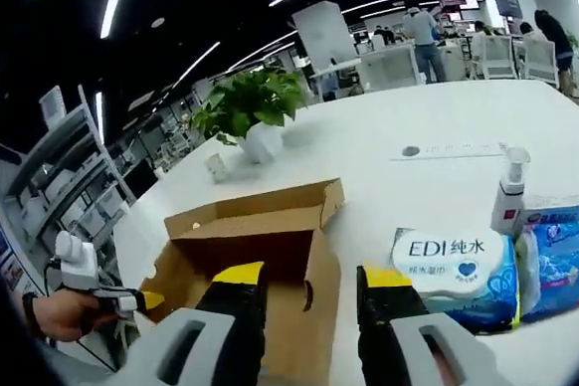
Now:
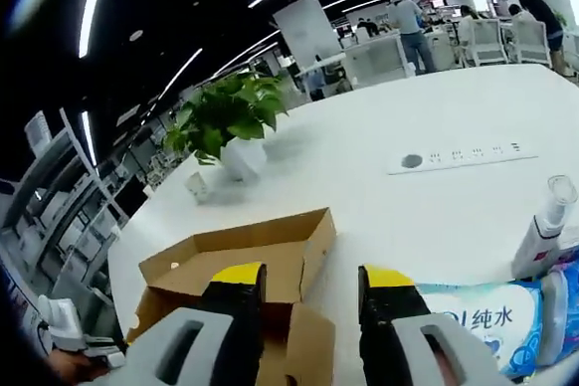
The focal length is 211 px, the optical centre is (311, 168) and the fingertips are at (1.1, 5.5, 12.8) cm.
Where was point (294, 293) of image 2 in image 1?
[315, 223]
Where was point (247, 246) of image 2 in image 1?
[264, 211]
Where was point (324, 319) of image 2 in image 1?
[334, 257]
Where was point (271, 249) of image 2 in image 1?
[287, 212]
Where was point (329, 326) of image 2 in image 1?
[337, 267]
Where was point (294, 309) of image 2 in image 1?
[314, 236]
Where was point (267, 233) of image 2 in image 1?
[285, 199]
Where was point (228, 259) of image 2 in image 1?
[245, 223]
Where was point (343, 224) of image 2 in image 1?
[350, 195]
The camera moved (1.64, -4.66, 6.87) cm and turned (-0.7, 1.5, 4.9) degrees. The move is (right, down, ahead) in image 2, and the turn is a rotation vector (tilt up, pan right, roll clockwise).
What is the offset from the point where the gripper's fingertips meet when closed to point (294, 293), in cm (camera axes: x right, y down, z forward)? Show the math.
In image 1: (315, 223)
Lens distortion: too large to triangulate
Depth by eye ≈ 16.0 cm
Right of the camera ≈ -1.5 cm
Down from the camera ≈ 10.9 cm
From the fingertips = (right, down, depth) - fingertips = (-1.5, 10.9, 16.0) - (1.1, 5.5, 12.8) = (-2.6, 5.4, 3.2) cm
Between the fingers? no
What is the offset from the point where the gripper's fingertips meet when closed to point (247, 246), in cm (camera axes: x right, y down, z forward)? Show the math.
In image 1: (264, 211)
Lens distortion: too large to triangulate
Depth by eye ≈ 33.9 cm
Right of the camera ≈ -11.3 cm
Down from the camera ≈ 13.6 cm
From the fingertips = (right, down, depth) - fingertips = (-11.3, 13.6, 33.9) - (1.1, 5.5, 12.8) = (-12.4, 8.1, 21.1) cm
Between the fingers? no
